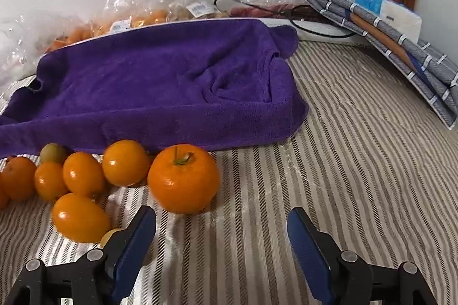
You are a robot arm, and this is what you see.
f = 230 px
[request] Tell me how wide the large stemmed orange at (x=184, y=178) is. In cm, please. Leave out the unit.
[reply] 4.2
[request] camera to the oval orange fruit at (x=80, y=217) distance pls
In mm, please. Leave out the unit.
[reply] 116
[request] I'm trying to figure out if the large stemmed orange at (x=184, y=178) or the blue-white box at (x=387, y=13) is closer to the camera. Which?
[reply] large stemmed orange
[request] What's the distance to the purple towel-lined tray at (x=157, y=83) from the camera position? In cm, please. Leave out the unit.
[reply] 23.4
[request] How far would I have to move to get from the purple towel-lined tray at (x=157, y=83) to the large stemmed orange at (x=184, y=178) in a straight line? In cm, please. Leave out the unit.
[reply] 15.1
